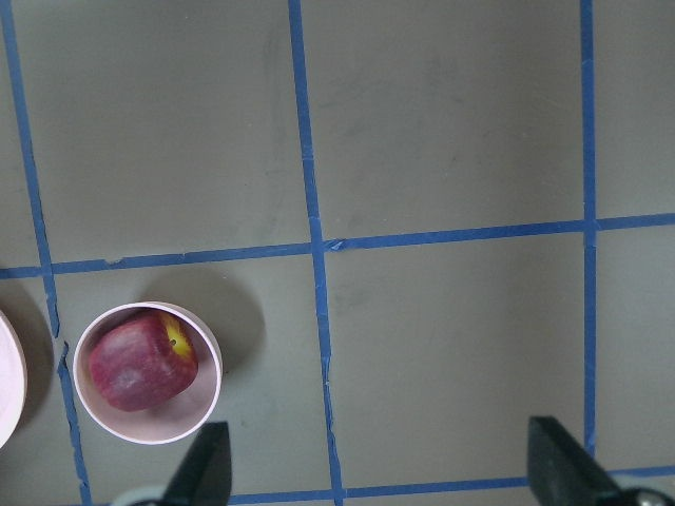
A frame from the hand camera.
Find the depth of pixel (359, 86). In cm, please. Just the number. 40.4
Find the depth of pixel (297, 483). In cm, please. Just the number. 46.3
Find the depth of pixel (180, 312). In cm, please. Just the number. 39.0
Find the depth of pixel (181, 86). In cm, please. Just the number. 40.7
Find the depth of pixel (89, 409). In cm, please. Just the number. 39.5
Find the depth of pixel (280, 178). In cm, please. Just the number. 41.7
